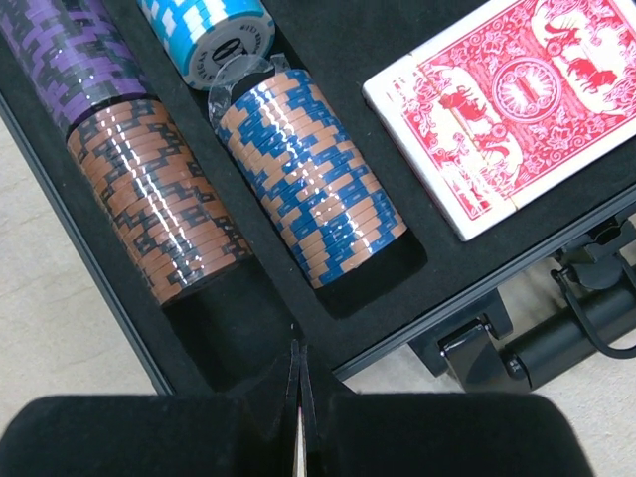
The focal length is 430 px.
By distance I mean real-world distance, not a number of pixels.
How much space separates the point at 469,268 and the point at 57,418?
0.461 ft

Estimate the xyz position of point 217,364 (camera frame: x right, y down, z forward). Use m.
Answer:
(-0.038, 0.047, 0.161)

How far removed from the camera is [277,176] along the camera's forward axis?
14.3 centimetres

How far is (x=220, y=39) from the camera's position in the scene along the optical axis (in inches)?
5.90

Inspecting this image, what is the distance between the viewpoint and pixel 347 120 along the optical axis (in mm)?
155

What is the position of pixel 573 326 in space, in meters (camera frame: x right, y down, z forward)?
(0.106, 0.036, 0.180)

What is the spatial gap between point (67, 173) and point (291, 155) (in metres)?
0.090

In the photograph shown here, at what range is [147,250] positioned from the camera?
0.143m

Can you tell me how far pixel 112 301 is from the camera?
0.511 ft

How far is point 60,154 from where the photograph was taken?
0.162 meters

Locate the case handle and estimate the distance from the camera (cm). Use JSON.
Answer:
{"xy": [614, 309], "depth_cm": 17.9}

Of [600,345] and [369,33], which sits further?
[600,345]

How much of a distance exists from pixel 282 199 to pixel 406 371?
10.9cm

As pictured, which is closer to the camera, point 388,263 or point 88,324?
point 388,263

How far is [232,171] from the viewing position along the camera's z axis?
157 mm

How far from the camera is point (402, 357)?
7.97 inches

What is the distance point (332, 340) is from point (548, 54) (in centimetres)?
12.3

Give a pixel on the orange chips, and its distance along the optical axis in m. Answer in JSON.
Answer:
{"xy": [160, 213], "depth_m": 0.142}

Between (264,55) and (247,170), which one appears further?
(264,55)
